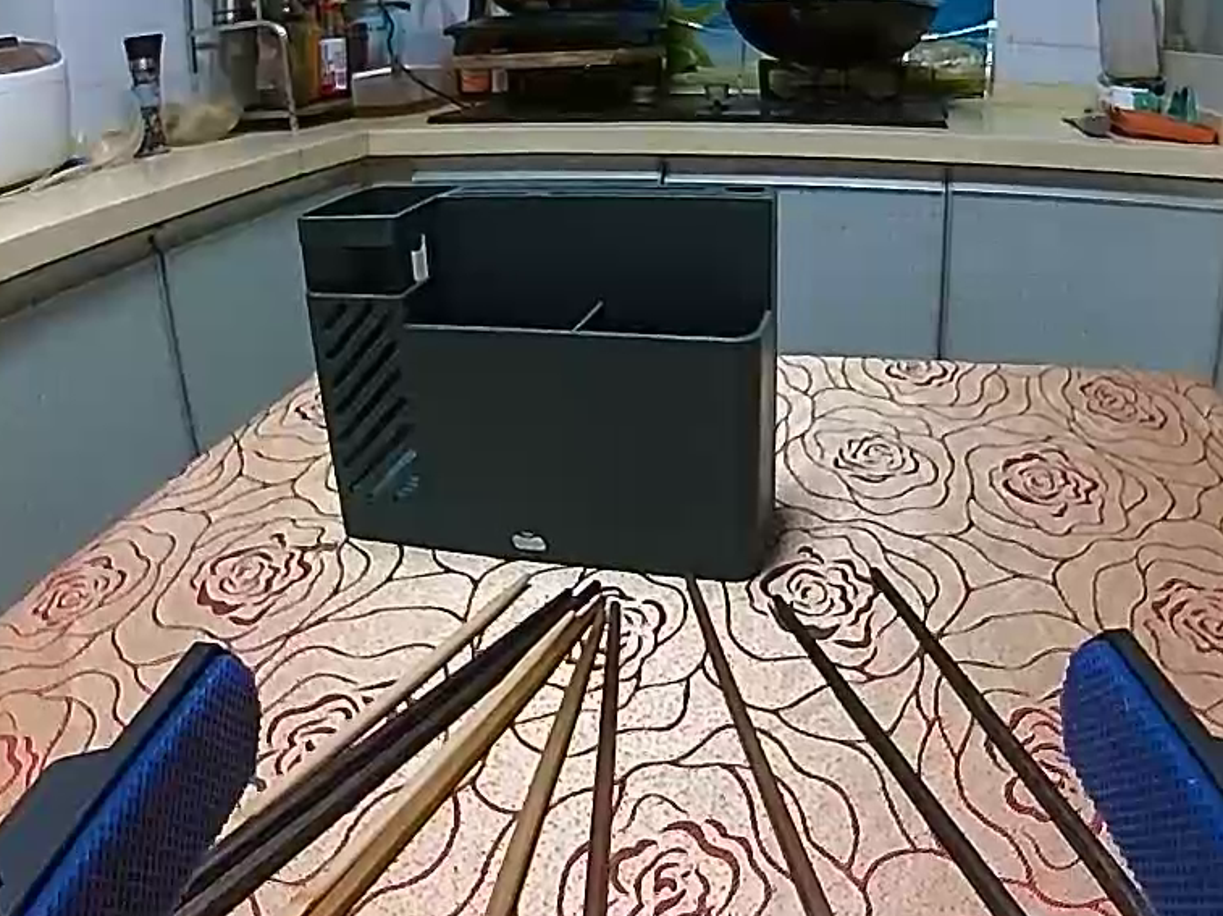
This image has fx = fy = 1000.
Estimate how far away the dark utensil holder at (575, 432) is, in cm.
45.6
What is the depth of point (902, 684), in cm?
35.7
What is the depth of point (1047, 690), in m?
0.347
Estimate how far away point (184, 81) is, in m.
1.460
